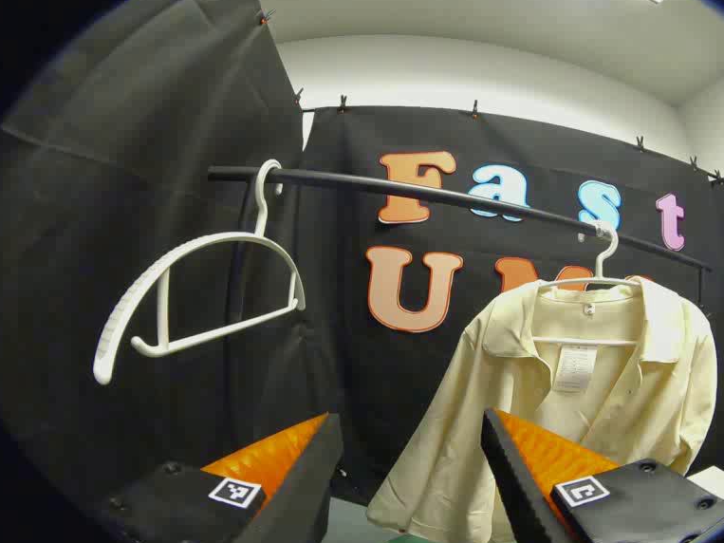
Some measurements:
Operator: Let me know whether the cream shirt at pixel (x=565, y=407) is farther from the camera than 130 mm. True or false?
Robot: true
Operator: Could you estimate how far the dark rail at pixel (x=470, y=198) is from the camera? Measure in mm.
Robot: 328
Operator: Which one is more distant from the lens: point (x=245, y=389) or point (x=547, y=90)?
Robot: point (x=547, y=90)
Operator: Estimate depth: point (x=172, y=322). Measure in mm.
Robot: 550
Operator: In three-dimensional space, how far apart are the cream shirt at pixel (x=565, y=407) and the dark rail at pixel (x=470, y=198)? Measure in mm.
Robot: 352
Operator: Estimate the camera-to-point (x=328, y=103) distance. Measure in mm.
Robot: 1300
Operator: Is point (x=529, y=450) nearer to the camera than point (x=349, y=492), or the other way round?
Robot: point (x=529, y=450)
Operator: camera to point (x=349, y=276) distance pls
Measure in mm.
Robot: 1098
